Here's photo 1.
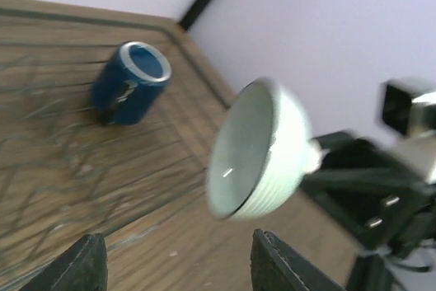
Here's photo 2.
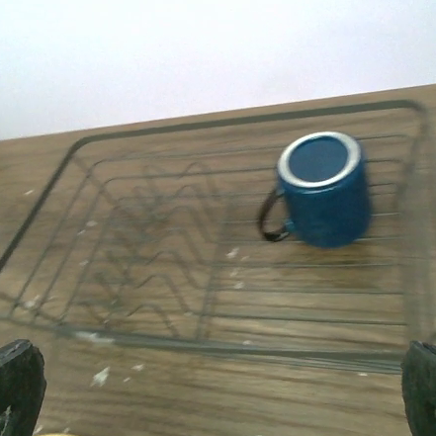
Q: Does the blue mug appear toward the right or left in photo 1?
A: Left
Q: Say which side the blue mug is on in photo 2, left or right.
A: Right
